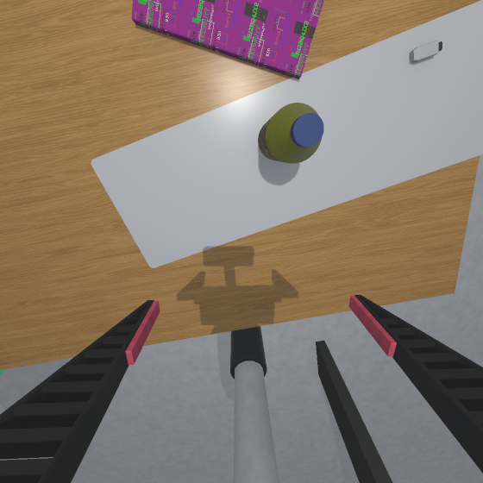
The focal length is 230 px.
[request] The gripper must shift which way to line up with the bottle, left or right?
[reply] right
[request] Estimate how much forward motion is left before the fingertips draw level with the bottle. Report lengths in centimeters. Number only.
[reply] 14.0
[request] Can you tell me the distance from the gripper's fingers to the point at x=255, y=261 (centimeters)? Number only.
[reply] 34.6
[request] Is the target, the point at x=220, y=132, left or right of where the fingers are?
[reply] left
[request] Looking at the gripper, is the point at x=109, y=268 off to its left or its right?
[reply] left
[request] In the eye-in-hand camera, how far vertically is the bottle from the gripper's approach line (centimeters)?
[reply] up: 9.6
[request] Along the approach direction, how far is the point at x=220, y=132 past the fingertips (centimeters)? Number only.
[reply] 31.4
